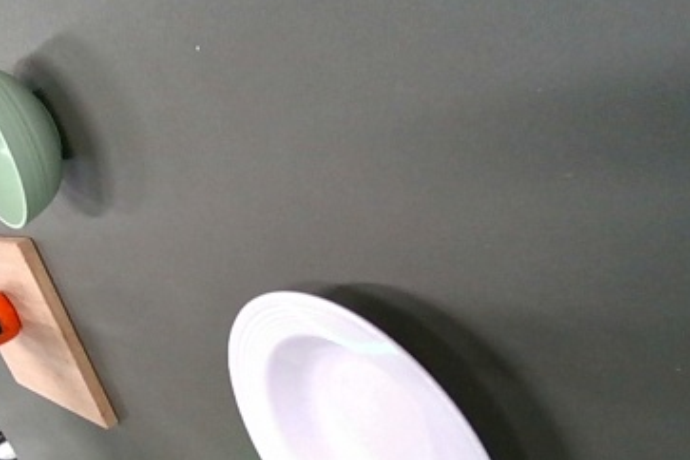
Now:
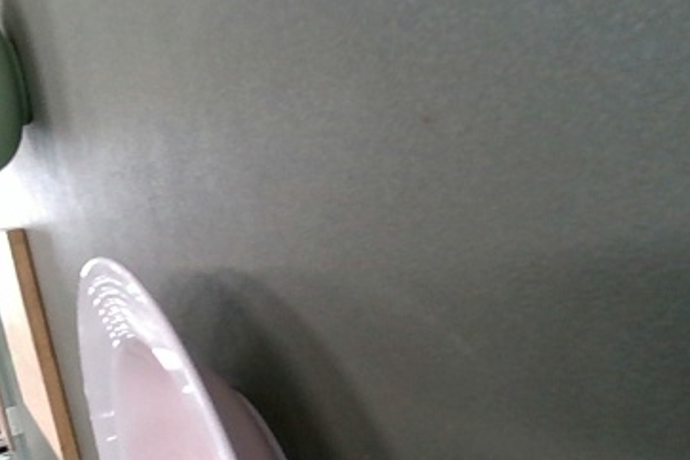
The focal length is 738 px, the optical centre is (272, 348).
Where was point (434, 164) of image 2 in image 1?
[546, 245]
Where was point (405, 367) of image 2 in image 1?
[526, 333]
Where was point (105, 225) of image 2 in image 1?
[196, 246]
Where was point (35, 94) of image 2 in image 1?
[81, 142]
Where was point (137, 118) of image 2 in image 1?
[257, 185]
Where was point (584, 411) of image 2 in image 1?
[634, 346]
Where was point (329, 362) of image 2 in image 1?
[464, 332]
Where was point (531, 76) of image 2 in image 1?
[602, 219]
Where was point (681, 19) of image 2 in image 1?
[671, 213]
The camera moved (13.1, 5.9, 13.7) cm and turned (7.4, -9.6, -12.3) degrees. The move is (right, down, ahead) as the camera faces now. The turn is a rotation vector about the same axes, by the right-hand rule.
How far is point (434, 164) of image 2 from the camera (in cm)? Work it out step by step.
Same point in image 1: (546, 245)
Lens distortion: small
Corrected for the turn = (546, 245) rotated by (-7.4, 9.6, 12.3) degrees = (702, 415)
Parallax in x = 702 - 434 = 268 px
Pixels from centre = 702 - 272 = 430 px
Depth = (focal length × move right - pixels from centre × move ahead) / parallax = (738 × 13.1 - 430 × 13.7) / 268 = (9667.8 - 5891) / 268 = 3776.8 / 268 = 14.1 cm
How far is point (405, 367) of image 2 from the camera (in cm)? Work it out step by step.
Same point in image 1: (526, 333)
Lens distortion: small
Corrected for the turn = (526, 333) rotated by (-7.4, 9.6, 12.3) degrees = (664, 504)
Parallax in x = 664 - 405 = 259 px
Pixels from centre = 664 - 272 = 392 px
Depth = (focal length × move right - pixels from centre × move ahead) / parallax = (738 × 13.1 - 392 × 13.7) / 259 = (9667.8 - 5370.4) / 259 = 4297.4 / 259 = 16.6 cm
